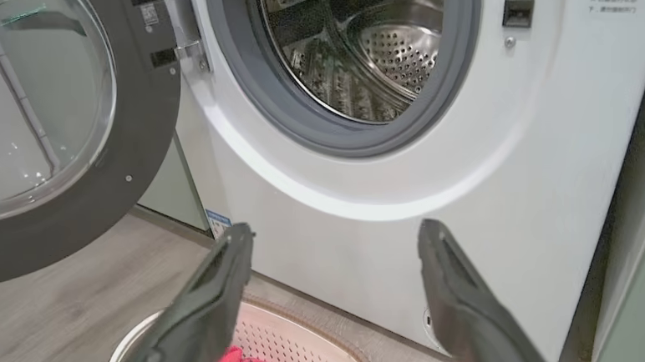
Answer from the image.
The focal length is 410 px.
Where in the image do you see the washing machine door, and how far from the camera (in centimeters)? 132,116, 49.8 cm
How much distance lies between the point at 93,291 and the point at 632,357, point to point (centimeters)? 87.0
